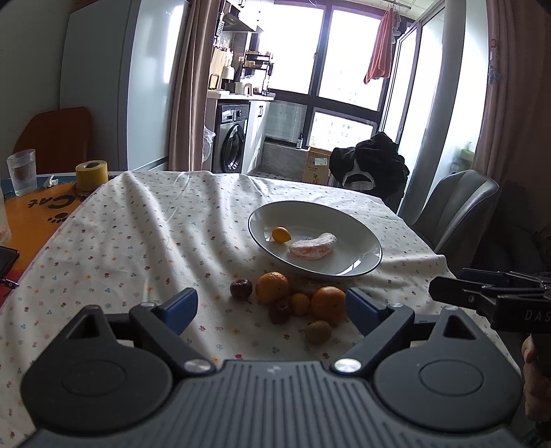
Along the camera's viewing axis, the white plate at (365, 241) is 40.2 cm out.
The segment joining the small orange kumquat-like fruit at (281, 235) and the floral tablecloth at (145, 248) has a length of 20.5 cm.
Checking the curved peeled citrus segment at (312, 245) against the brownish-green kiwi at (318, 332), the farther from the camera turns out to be the curved peeled citrus segment.
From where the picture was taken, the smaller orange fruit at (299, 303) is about 27.5 cm away.
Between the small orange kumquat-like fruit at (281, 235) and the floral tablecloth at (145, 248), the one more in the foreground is the floral tablecloth.
